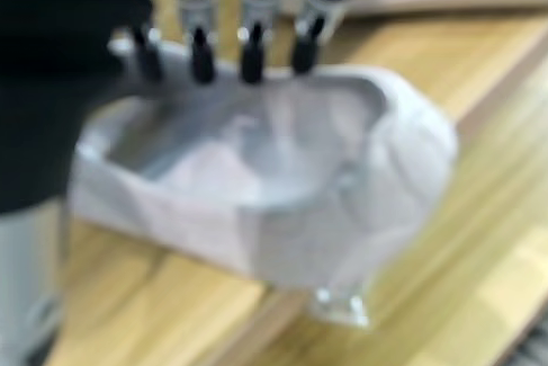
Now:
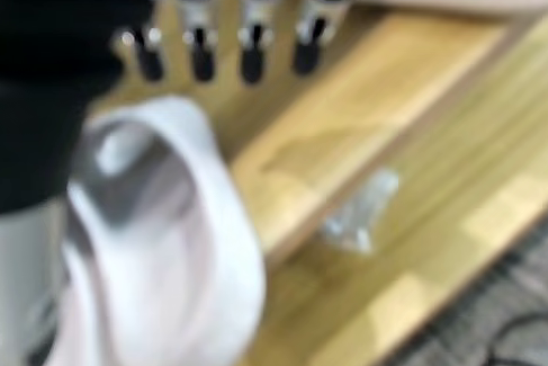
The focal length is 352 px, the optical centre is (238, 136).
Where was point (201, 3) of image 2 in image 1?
on the gripper
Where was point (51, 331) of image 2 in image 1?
on the gripper
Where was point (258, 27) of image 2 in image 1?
on the gripper
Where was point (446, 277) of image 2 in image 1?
[467, 358]
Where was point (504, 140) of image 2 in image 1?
[509, 187]
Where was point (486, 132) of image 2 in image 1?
[487, 179]
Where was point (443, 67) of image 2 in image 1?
[470, 67]
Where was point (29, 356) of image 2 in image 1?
on the gripper
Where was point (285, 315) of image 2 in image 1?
out of view
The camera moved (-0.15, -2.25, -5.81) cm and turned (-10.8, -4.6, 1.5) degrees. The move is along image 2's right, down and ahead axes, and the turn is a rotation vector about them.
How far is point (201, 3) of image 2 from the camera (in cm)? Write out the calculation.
In image 1: it moves with the camera, so can't triangulate
Depth by eye: about 13.3 cm
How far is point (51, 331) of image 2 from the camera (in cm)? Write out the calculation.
In image 1: it moves with the camera, so can't triangulate
Depth by eye: about 9.7 cm
